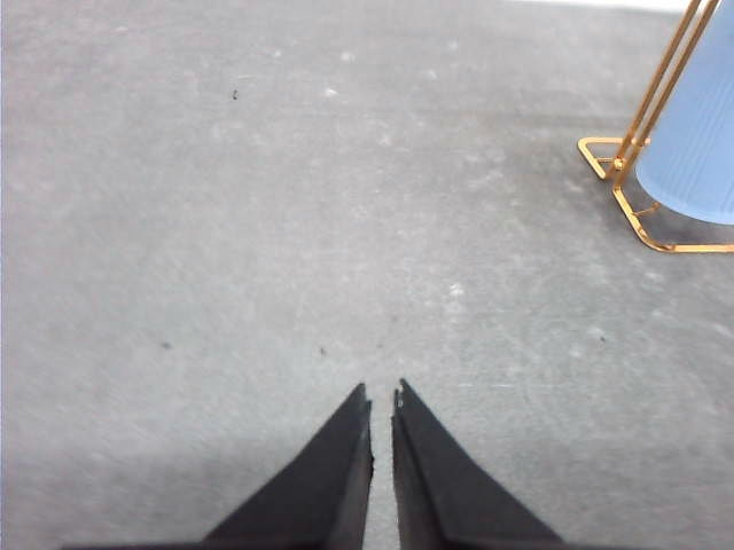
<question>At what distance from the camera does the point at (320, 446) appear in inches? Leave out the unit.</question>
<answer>3.7</answer>
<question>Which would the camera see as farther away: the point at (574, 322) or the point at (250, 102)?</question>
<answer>point at (250, 102)</answer>
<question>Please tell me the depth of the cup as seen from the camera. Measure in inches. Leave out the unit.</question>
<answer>10.9</answer>
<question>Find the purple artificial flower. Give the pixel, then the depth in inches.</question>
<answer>no purple artificial flower visible</answer>
